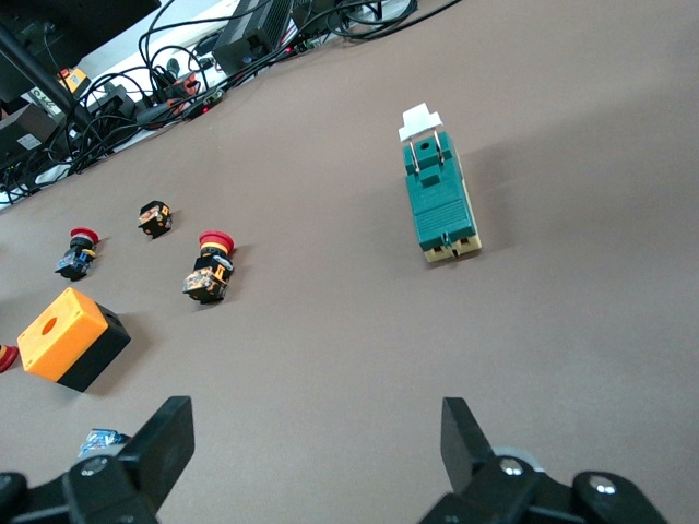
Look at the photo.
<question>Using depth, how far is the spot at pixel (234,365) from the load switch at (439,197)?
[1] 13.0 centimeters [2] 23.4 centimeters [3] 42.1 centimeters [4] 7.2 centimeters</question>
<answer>2</answer>
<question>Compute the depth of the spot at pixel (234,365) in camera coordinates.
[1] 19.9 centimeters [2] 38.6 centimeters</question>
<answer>2</answer>
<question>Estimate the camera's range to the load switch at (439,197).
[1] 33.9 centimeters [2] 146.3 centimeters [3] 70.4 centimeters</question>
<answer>1</answer>
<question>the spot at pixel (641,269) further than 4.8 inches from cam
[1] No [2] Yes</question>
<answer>2</answer>
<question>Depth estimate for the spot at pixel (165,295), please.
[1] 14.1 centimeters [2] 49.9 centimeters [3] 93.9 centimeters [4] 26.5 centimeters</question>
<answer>2</answer>
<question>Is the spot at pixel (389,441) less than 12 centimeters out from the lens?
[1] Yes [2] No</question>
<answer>2</answer>
